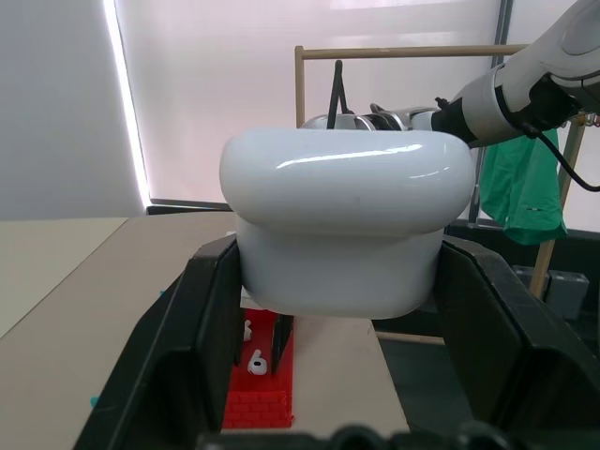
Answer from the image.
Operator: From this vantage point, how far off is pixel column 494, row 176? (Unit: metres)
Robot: 0.908 metres
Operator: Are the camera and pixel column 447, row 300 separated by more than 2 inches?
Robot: yes
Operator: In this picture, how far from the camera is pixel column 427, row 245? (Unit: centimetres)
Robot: 8.4 centimetres
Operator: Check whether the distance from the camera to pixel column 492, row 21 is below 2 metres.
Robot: yes
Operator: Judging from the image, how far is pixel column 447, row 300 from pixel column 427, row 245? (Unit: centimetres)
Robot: 1.4 centimetres
